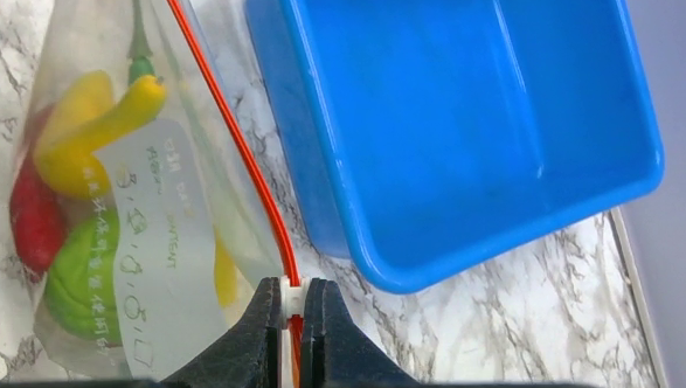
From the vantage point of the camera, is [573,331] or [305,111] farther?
[573,331]

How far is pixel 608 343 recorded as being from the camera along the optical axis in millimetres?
640

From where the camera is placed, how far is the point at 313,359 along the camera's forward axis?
0.088 metres

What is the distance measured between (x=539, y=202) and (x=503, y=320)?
5.60 inches

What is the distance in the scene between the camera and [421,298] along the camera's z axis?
0.503 meters

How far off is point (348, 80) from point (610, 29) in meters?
0.279

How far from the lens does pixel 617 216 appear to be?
69.8 centimetres

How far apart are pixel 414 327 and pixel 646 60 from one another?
44.5 cm

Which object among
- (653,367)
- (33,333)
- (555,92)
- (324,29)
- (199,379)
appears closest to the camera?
(199,379)

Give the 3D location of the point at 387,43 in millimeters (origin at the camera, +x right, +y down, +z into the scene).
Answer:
(45, -153, 529)

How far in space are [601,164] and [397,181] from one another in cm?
23.6

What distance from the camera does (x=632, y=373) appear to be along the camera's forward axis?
657 millimetres

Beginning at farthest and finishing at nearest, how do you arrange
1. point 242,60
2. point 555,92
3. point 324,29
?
point 555,92
point 324,29
point 242,60

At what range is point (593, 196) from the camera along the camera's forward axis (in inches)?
18.42

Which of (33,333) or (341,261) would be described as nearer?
(33,333)

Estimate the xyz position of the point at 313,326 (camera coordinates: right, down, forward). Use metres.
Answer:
(-0.006, 0.027, 0.102)

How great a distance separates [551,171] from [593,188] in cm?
11.3

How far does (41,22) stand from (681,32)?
0.654m

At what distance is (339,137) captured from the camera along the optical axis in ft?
1.092

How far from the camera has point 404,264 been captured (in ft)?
1.169

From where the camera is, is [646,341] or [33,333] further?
[646,341]

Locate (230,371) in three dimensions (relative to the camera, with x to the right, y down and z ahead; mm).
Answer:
(-18, 28, 78)

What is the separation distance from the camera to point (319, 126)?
0.334m
